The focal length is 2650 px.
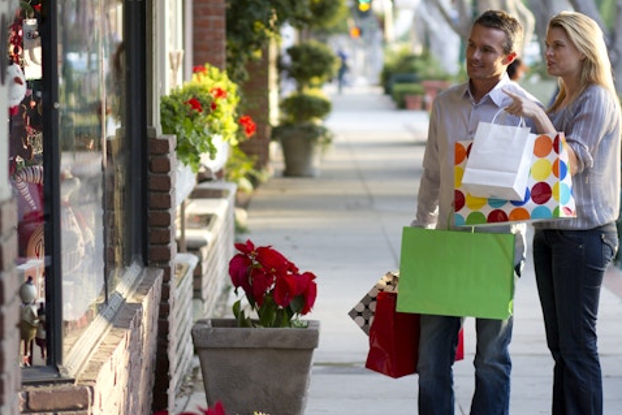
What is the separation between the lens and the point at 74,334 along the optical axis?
851 centimetres

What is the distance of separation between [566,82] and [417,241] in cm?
86

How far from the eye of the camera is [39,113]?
8.07 metres

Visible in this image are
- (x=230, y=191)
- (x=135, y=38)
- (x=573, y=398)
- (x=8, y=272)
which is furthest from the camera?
(x=230, y=191)

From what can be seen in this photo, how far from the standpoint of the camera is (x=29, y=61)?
804 centimetres

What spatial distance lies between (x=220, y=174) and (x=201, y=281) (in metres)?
7.54

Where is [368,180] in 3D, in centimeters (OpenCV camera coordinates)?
(81, -38, 3720)

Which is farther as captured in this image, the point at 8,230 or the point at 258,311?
the point at 258,311

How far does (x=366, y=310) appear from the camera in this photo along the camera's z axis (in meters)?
10.6

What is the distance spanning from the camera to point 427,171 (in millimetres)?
10175

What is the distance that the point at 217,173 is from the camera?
22992 mm

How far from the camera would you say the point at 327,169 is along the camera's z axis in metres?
39.7

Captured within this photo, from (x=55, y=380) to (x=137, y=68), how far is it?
433cm

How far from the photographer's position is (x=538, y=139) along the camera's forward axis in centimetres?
918

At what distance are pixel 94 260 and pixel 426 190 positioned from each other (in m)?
1.45

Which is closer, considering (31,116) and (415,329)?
(31,116)

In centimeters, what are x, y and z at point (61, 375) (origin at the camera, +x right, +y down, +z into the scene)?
(-74, 50, 790)

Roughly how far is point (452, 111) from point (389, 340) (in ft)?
3.01

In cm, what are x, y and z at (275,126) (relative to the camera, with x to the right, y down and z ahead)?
(-51, -114, 3748)

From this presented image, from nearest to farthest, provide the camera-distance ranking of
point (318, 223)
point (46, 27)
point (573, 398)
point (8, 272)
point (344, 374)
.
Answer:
point (8, 272)
point (46, 27)
point (573, 398)
point (344, 374)
point (318, 223)

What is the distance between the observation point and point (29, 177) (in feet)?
26.3

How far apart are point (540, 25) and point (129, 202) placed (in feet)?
79.7

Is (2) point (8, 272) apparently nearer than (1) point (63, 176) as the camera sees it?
Yes
